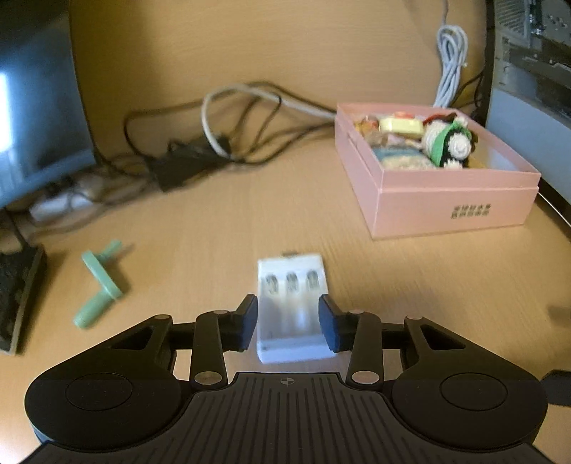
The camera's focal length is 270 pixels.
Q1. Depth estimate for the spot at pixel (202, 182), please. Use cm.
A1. 33.5 centimetres

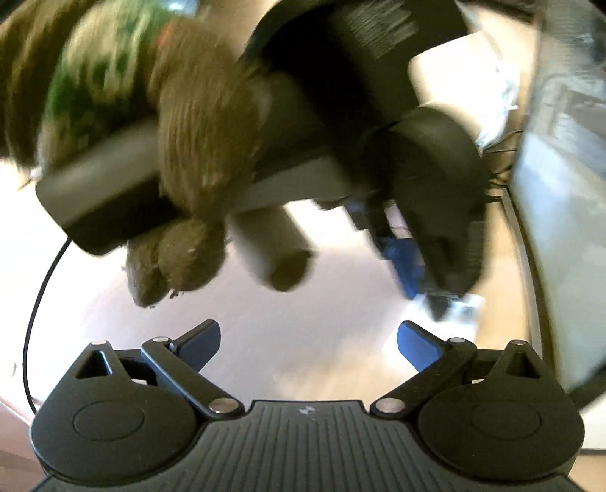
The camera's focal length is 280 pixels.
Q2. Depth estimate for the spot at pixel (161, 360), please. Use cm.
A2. 7.5 centimetres

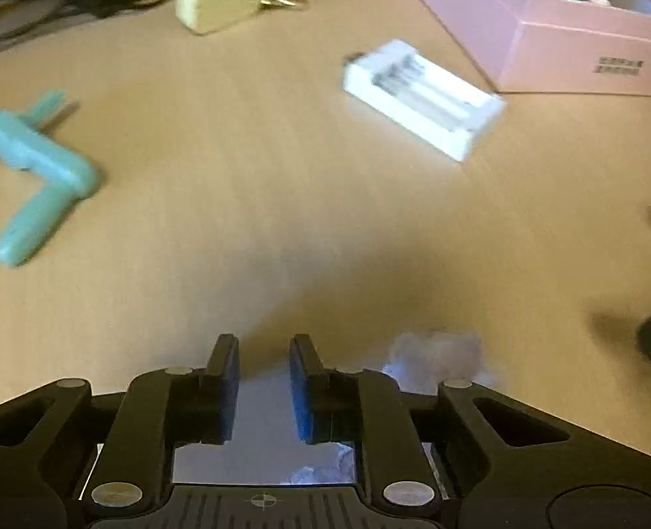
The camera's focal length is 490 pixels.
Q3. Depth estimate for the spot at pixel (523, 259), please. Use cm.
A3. 21.0 centimetres

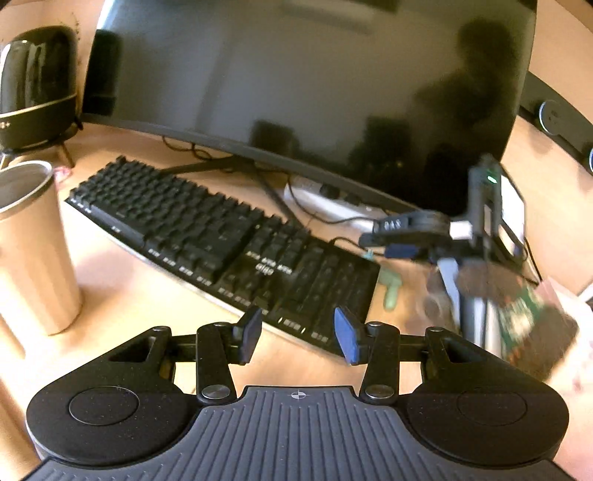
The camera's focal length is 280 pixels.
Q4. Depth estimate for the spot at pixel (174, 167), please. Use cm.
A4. 39.7 centimetres

